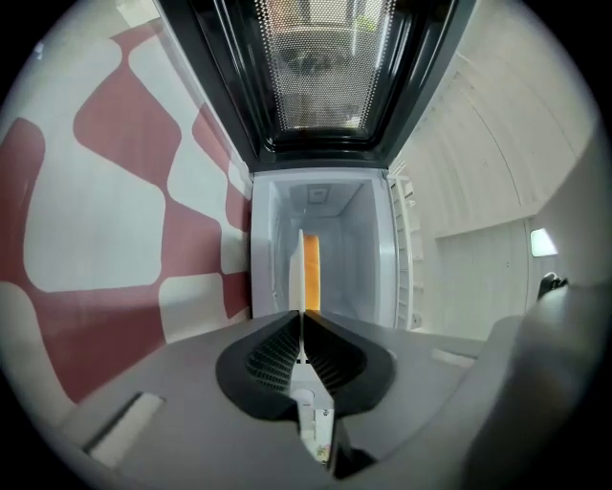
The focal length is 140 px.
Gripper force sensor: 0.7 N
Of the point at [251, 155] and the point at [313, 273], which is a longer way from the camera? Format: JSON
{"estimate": "point at [251, 155]"}
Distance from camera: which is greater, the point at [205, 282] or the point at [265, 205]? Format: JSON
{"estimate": "point at [265, 205]"}
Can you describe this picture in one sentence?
A fisheye view looks past dark gripper fingers into an open, pale box-like compartment, with a dark-framed mesh-windowed door on one side and a wavy red-and-white checked surface on another.
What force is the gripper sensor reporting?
0.7 N
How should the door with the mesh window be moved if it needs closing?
Swing it gently on its hinge, once the opening is clear.
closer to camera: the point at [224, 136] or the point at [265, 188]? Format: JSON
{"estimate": "point at [224, 136]"}
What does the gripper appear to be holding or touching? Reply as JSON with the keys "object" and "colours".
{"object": "thin flat item", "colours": ["white", "orange"]}
